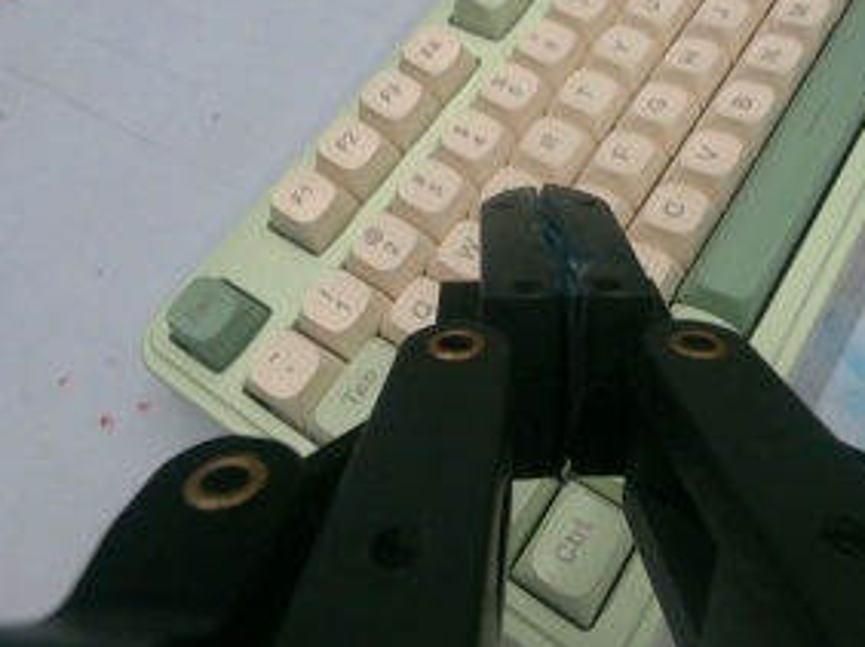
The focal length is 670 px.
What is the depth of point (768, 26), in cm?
18.7
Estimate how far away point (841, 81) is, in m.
0.171
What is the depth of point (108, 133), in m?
0.259
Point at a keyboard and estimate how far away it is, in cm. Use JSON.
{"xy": [685, 65], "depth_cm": 18.0}
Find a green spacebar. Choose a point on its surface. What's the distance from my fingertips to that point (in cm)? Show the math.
Where the fingertips would meet: at (533, 259), depth ≈ 10.8 cm
Green spacebar: at (734, 274), depth ≈ 15.0 cm
Ahead = object depth − fingertip depth = 15.0 − 10.8 = 4.2 cm
Right of the fingertips ≈ 4.7 cm
Down from the fingertips ≈ 0.1 cm
Distance = √(ahead² + right² + down²) = √(4.2² + 4.7² + 0.1²) = 6.3 cm
